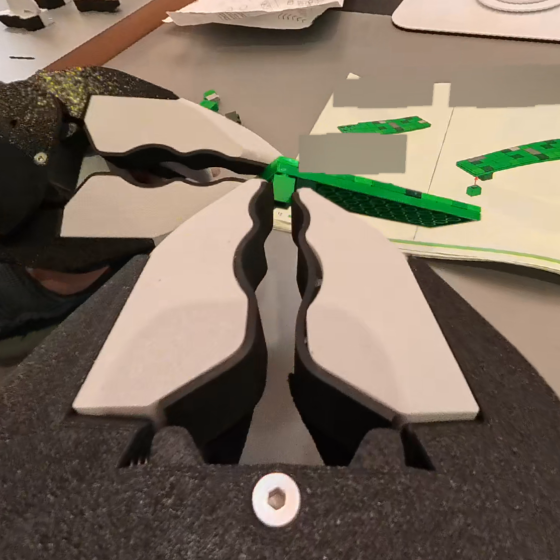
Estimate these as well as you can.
| excess range of the spot at (453,146) relative to the green plate assembly near (388,197) | 11 cm |
| range to the instruction booklet near (529,207) | 22 cm |
| the spot at (336,61) vs the spot at (532,347) nearer | the spot at (532,347) |
| the spot at (287,493) vs the spot at (559,384) nearer | the spot at (287,493) |
| the instruction booklet near (529,207) / the spot at (305,545) distance | 23 cm |
| 3D dist the spot at (287,493) to the spot at (532,347) | 19 cm |
